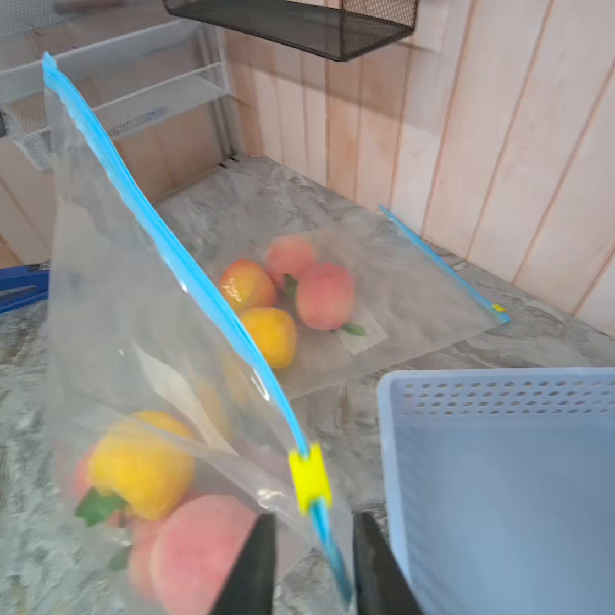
Operator: I'm curious how wide the pink-red peach at x=325, y=296 is.
Robot: 2.8 inches
